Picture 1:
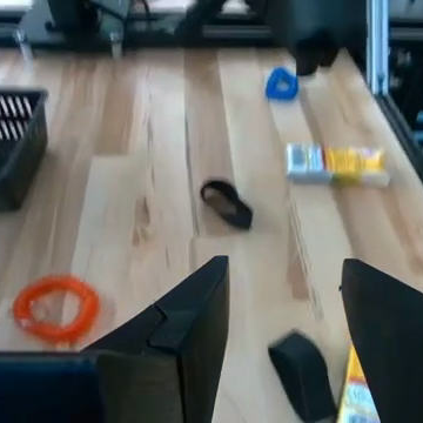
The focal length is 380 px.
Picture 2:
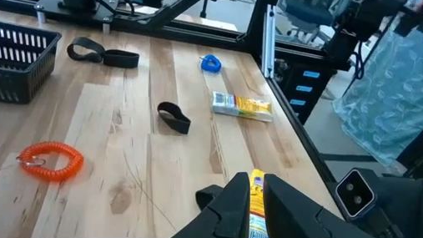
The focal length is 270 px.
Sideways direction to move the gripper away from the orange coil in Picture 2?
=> right
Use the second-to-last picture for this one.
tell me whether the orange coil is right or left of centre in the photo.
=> left
